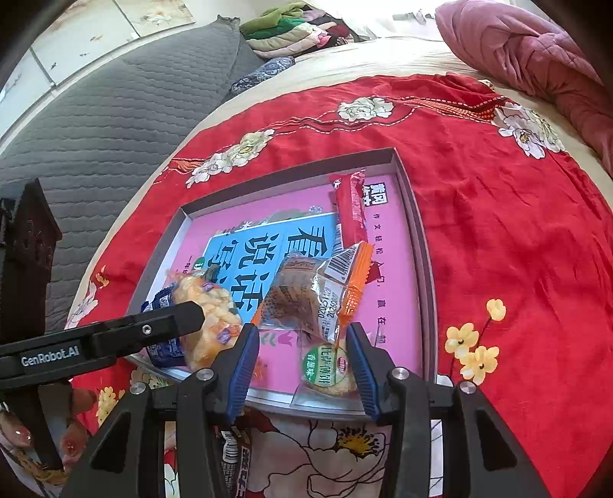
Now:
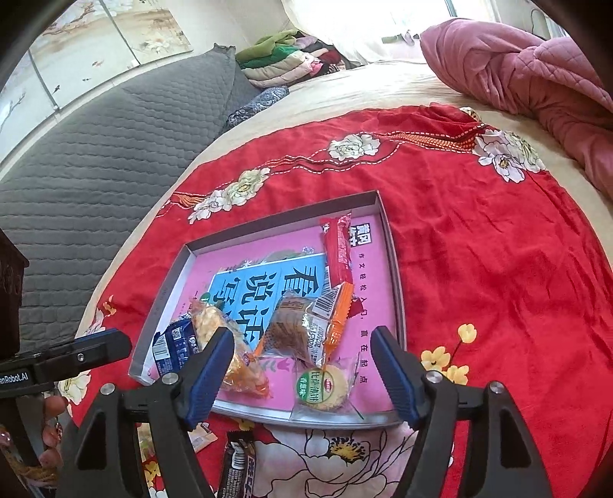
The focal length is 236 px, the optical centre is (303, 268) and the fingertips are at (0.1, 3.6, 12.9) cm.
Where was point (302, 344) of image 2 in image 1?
[310, 313]
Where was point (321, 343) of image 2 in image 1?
[335, 312]
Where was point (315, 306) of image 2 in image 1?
[328, 267]
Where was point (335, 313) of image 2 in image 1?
[352, 276]
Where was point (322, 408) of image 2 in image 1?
[334, 393]
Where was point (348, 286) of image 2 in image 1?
[366, 245]
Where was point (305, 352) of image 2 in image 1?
[314, 323]
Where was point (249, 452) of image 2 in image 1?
[243, 441]
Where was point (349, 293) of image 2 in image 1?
[368, 254]
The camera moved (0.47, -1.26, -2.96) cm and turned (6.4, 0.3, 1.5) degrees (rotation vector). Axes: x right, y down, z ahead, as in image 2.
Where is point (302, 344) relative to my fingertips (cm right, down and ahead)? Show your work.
Same point in image 1: (310, 313)
Lens distortion: small
With the camera's turn undone = (310, 313) rotated by (-6.4, -0.3, -1.5) degrees = (311, 341)
Parallax in x = 311 - 302 = 9 px, too small to triangulate
Depth ≈ 16.0 cm
Right of the camera ≈ -0.1 cm
Down from the camera ≈ 5.3 cm
From the fingertips = (right, down, depth) - fingertips = (-0.1, 5.3, 16.0) - (0.1, 3.6, 12.9) = (-0.2, 1.7, 3.1) cm
Would the fingertips close on that exact spot? no
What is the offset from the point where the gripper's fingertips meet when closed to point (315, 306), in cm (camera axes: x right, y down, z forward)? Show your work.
Same point in image 1: (328, 267)
Lens distortion: small
With the camera's turn undone = (328, 267) rotated by (-6.4, -0.3, -1.5) degrees = (327, 293)
Parallax in y = 293 - 306 = -13 px
Pixels from centre = 293 - 268 = 25 px
Depth = (focal length * move down - pixels from centre * move ahead) / parallax = (236 * (-1.26) - 25 * (-2.96)) / (-13) = (-297.36 - (-74)) / (-13) = -223.36 / (-13) = 17.2 cm
Right of the camera = (x - centre x) * depth / focal length = (315 - 303) * 17.2 / 236 = 0.9 cm
Down from the camera = (y - centre y) * depth / focal length = (306 - 268) * 17.2 / 236 = 2.8 cm
From the fingertips = (right, down, depth) - fingertips = (0.9, 2.8, 17.2) - (0.1, 3.6, 12.9) = (0.8, -0.8, 4.3) cm
Would the fingertips close on that exact spot? no
